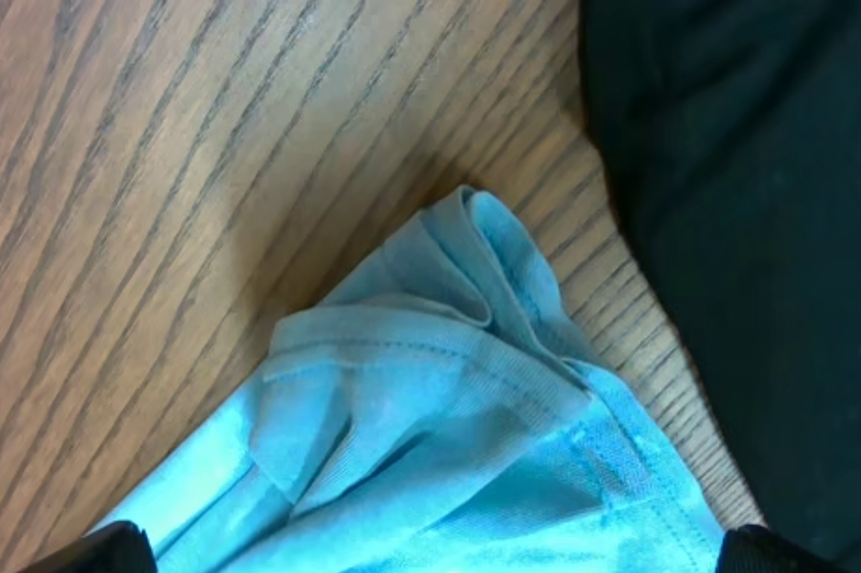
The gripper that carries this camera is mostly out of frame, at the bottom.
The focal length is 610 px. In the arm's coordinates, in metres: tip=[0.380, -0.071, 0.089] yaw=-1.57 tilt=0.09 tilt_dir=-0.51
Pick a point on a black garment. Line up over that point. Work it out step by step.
Black garment: pixel (815, 124)
Spot straight below the gripper: (423, 379)
Error right in the image ≈ 0.105 m
Error up in the image ≈ 0.064 m
Image right, in the arm's axes = (cos(yaw), sin(yaw)) = (cos(-1.57), sin(-1.57)) = (0.001, -1.000)
Image up, in the arm's axes = (-sin(yaw), cos(yaw)) = (1.000, 0.001)
Move = error right × image right + error up × image up = 0.105 × (0.001, -1.000) + 0.064 × (1.000, 0.001) = (0.064, -0.105) m
New position = tip + move = (0.380, -0.071) + (0.064, -0.105) = (0.444, -0.176) m
Length of the move = √(0.064² + (-0.105)²) = 0.123 m
Lined up already (within 0.02 m)? 0.123 ≥ 0.02, so no
